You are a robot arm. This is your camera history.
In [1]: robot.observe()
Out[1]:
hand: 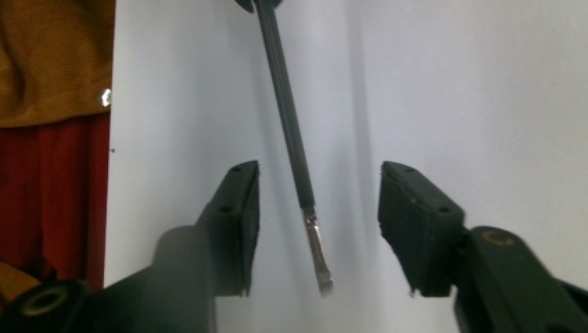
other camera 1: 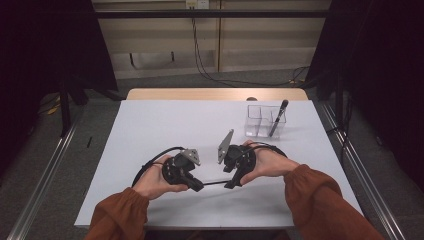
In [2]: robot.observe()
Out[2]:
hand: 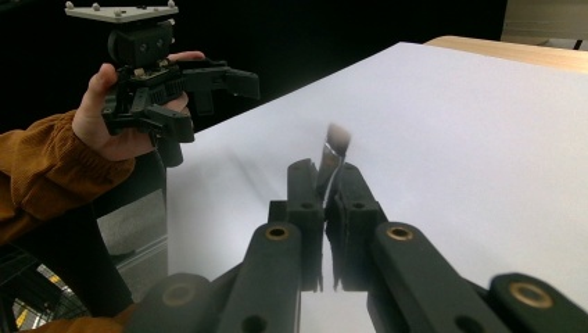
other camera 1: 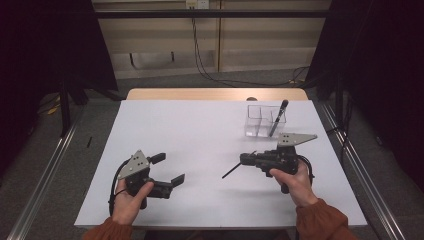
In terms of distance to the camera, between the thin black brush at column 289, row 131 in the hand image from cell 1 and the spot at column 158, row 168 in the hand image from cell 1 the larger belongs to the spot at column 158, row 168 in the hand image from cell 1.
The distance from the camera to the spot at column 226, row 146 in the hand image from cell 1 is 15.7 cm.
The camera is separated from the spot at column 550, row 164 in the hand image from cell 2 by 25.4 cm.
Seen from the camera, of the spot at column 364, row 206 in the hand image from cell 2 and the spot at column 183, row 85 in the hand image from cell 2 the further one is the spot at column 183, row 85 in the hand image from cell 2.
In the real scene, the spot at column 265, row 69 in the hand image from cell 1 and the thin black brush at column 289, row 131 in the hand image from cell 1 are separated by 6.1 cm, point to point.
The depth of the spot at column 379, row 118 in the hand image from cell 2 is 39.5 cm.
